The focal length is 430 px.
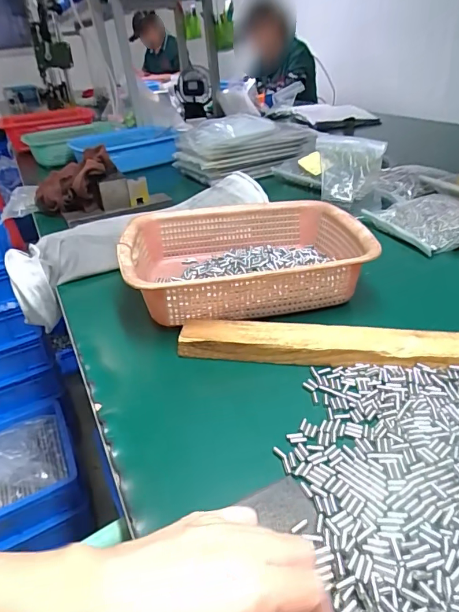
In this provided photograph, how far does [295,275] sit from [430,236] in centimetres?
28.0

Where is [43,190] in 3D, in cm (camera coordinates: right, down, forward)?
(-37.5, -23.3, 87.7)

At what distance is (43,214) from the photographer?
34.75 inches

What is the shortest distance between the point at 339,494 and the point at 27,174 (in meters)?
1.446

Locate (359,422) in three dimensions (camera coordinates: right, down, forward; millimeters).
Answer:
(108, 97, 362)

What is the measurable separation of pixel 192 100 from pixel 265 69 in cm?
102.4

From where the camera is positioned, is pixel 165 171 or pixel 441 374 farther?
pixel 165 171

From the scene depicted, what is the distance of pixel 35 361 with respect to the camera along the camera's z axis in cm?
116.0

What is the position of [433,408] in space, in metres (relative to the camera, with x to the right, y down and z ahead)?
(0.171, 0.086, 0.364)

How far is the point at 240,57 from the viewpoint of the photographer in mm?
2198

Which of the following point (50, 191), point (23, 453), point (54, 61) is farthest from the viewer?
point (54, 61)

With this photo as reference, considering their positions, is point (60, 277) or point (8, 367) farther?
point (8, 367)

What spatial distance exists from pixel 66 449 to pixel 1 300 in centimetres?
41.3

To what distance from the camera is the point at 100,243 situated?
66.3 centimetres

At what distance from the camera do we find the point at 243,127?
3.106 ft

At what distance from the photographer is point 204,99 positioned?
5.294 ft

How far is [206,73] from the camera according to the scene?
5.569 feet

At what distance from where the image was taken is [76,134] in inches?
52.86

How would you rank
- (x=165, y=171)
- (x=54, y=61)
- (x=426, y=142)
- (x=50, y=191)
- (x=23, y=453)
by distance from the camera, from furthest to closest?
(x=54, y=61)
(x=426, y=142)
(x=165, y=171)
(x=23, y=453)
(x=50, y=191)

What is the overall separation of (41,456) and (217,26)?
1.418 metres

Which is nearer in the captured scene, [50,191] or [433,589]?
[433,589]

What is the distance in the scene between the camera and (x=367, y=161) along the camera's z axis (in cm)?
68.6

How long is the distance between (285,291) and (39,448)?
0.876 metres
